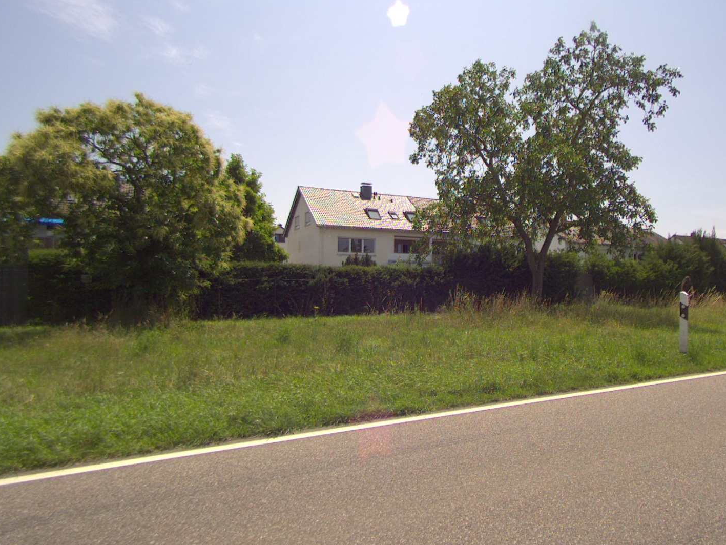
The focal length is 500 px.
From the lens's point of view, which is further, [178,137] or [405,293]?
[405,293]

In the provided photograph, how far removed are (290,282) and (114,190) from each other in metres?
6.34

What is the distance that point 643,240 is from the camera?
730 inches

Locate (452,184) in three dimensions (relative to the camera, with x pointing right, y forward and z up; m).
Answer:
(3.81, 21.12, 3.58)

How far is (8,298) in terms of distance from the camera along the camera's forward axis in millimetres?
14312

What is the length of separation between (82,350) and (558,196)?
16.0 m

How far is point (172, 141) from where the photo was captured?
1163 centimetres

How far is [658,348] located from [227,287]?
43.1ft

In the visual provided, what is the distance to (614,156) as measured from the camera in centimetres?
1897

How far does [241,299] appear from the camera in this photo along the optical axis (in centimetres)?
1707

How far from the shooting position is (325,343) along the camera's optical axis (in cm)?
924

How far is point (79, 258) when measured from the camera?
1306 centimetres

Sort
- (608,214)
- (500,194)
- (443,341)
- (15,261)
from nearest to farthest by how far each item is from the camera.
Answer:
(443,341)
(15,261)
(608,214)
(500,194)

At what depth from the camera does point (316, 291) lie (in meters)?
18.0

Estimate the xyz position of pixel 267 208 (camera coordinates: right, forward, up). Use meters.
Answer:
(-4.46, 24.27, 2.88)

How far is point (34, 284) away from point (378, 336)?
10.4 meters

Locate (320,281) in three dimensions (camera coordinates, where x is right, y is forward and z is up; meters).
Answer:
(-1.49, 18.20, -0.30)

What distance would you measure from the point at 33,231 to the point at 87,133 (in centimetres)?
247

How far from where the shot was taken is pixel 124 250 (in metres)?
12.7

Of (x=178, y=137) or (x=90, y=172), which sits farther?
(x=178, y=137)

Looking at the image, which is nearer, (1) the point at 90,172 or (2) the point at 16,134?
(1) the point at 90,172

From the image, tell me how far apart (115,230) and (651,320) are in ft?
46.4

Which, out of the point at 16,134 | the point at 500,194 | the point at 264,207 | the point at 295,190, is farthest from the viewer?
the point at 295,190
